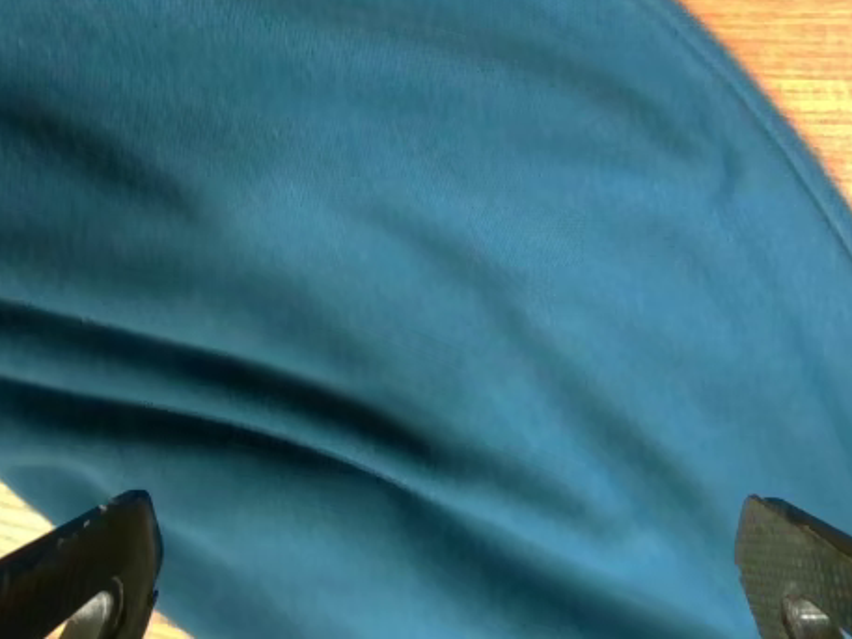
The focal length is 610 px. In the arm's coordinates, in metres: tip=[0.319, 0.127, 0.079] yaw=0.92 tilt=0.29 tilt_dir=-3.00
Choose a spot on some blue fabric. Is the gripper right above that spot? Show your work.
Blue fabric: pixel (373, 258)
Going straight down, the gripper lands at: (525, 352)
Error right in the image ≈ -0.048 m
Error up in the image ≈ 0.026 m
Image right, in the arm's axes = (cos(yaw), sin(yaw)) = (cos(0.92), sin(0.92)) = (0.606, 0.796)
Image up, in the arm's axes = (-sin(yaw), cos(yaw)) = (-0.796, 0.606)
Move = error right × image right + error up × image up = -0.048 × (0.606, 0.796) + 0.026 × (-0.796, 0.606) = (-0.050, -0.022) m
Goal = tip + move = (0.319, 0.127) + (-0.050, -0.022) = (0.269, 0.105) m
Distance to move = √((-0.050)² + (-0.022)²) = 0.055 m
Lined up (within 0.02 m)? 0.055 ≥ 0.02, so no
